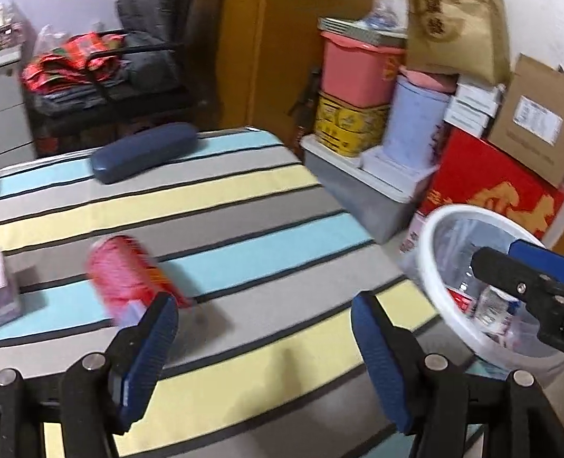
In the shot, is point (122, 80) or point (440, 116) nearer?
point (122, 80)

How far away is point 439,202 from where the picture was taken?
0.913 metres

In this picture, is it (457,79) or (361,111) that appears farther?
(361,111)

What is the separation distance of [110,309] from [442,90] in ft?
3.044

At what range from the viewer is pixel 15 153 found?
73.3 centimetres

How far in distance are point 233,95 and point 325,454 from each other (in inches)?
36.53

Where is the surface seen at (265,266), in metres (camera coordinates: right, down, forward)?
(-0.014, 0.032, 0.274)

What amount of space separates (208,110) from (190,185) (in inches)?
29.90

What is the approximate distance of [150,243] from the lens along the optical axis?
0.272 meters

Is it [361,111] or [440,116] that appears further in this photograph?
[361,111]

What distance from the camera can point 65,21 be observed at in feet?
2.959

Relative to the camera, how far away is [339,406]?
0.189 meters

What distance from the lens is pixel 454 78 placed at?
746mm

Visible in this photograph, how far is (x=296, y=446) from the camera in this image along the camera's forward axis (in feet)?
0.542

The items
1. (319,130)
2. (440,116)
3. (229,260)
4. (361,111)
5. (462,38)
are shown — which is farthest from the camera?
(319,130)

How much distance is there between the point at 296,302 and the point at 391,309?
0.267ft

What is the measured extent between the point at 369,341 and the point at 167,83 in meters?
0.886

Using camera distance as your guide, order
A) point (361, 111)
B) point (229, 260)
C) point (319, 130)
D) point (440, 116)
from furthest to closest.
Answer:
point (319, 130)
point (361, 111)
point (440, 116)
point (229, 260)

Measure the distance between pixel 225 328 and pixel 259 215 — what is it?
0.435 feet

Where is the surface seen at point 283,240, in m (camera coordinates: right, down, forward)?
(0.001, 0.011, 0.301)

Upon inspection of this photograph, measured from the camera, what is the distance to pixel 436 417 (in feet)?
0.189

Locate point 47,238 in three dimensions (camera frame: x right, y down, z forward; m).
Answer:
(-0.221, 0.012, 0.249)

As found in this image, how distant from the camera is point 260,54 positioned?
2.592 feet
